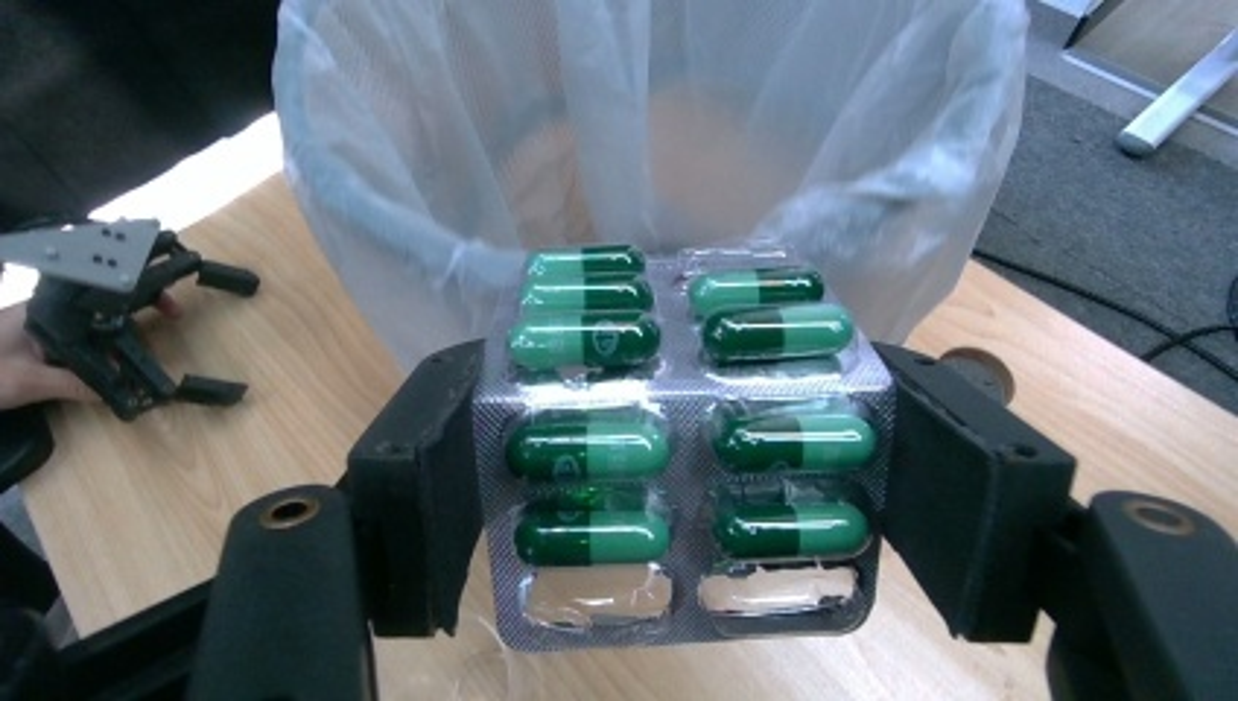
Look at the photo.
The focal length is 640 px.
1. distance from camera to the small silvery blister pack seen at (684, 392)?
8.4 centimeters
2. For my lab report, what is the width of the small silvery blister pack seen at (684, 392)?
5.6 centimeters
